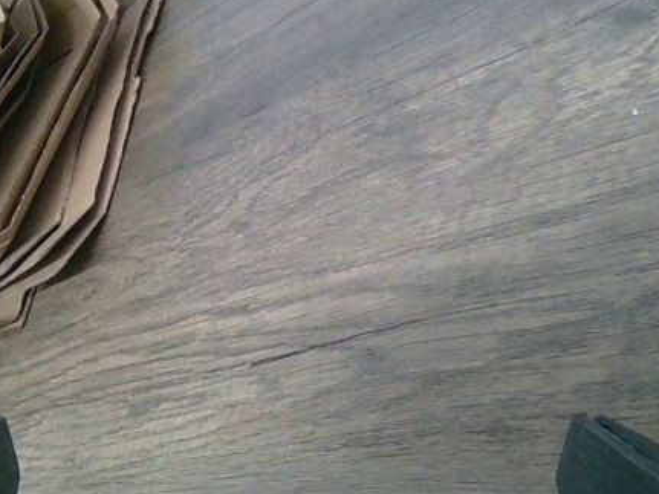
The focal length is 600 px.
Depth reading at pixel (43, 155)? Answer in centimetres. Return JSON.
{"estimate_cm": 39.5}
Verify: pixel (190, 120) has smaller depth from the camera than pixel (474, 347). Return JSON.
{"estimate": false}
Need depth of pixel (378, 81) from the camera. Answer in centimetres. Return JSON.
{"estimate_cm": 29.1}
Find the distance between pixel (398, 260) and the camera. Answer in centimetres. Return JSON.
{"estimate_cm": 23.0}
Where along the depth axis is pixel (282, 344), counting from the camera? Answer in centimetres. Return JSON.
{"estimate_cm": 24.1}
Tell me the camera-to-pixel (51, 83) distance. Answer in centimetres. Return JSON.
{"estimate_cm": 49.2}
